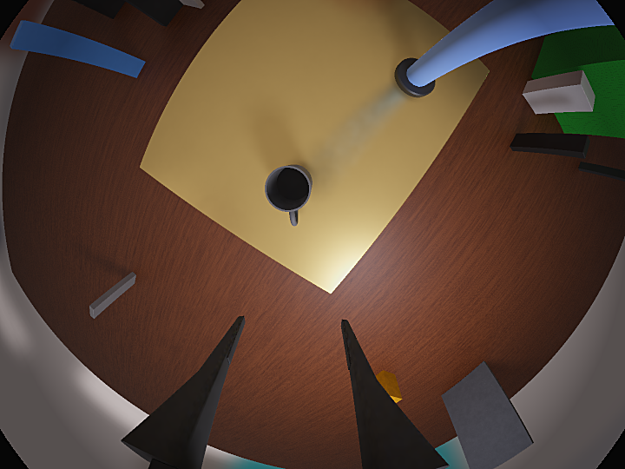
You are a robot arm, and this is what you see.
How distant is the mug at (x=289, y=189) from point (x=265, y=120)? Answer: 154 millimeters
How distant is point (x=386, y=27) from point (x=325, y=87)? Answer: 218 millimeters
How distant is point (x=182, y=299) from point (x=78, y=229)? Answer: 1224 millimeters
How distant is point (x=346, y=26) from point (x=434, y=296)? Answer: 1488 millimeters
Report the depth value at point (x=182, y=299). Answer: 1374 millimeters
